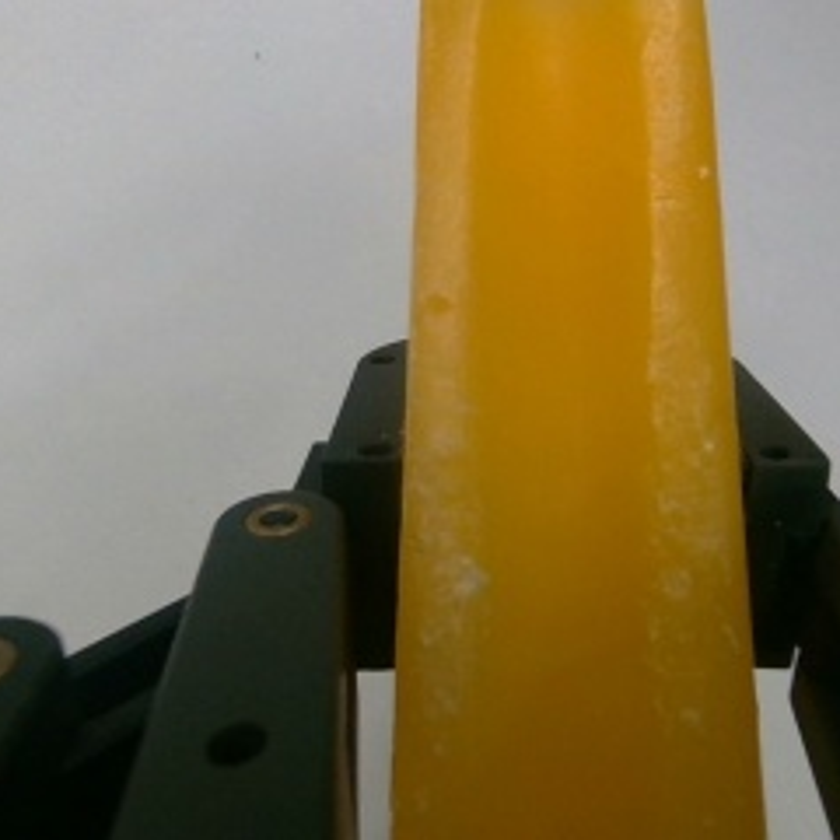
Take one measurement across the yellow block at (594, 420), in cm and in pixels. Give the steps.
True size: about 3.2 cm
Endpoints: (411, 420), (733, 420)
Size in pixels = 733 - 411 = 322 px
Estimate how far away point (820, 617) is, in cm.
7.9
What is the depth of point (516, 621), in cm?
7.0
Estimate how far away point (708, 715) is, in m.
0.067
